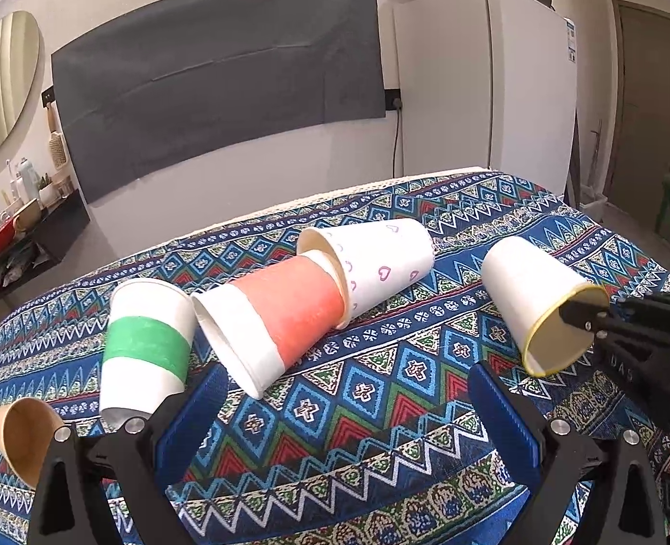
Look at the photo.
Of the two, the dark grey panel at <212, 86> and the spot at pixel <350, 468>, the one nearest the camera is the spot at pixel <350, 468>.
The distance from the camera to the spot at pixel <388, 529> comes out to 104 mm.
The Euclidean distance from the white refrigerator at <492, 86> to the bench at <396, 449> measures 843 mm.
